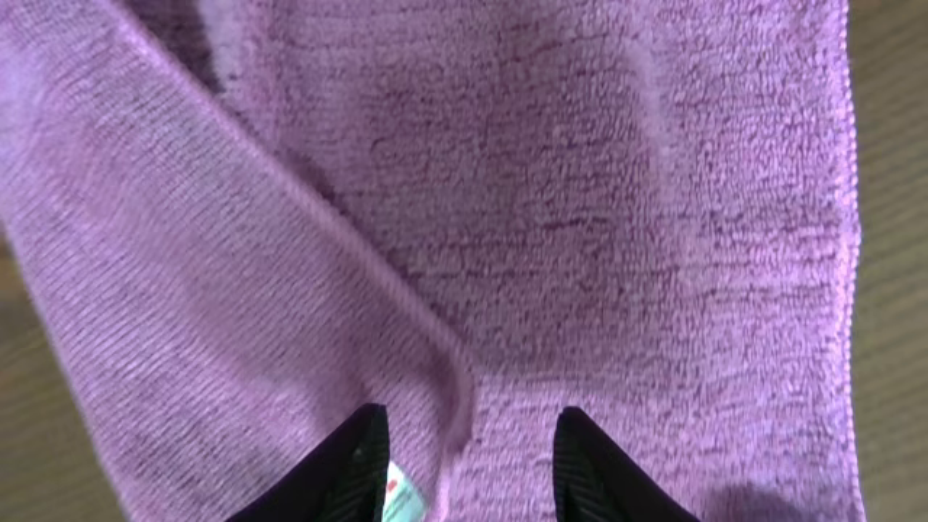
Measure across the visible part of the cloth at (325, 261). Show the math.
Actual span ≈ 22.2 cm
Edges: (19, 261), (857, 261)
Span in pixels = 857 − 19 = 838 px
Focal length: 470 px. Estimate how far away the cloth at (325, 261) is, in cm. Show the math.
Depth = focal length × actual span ÷ span in pixels = 470 × 22.2 ÷ 838 = 12.5 cm
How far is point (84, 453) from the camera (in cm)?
13.4
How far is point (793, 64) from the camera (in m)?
0.112
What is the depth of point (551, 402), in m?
0.124
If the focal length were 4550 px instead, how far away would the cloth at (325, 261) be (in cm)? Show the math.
Depth = focal length × actual span ÷ span in pixels = 4550 × 22.2 ÷ 838 = 120.5 cm
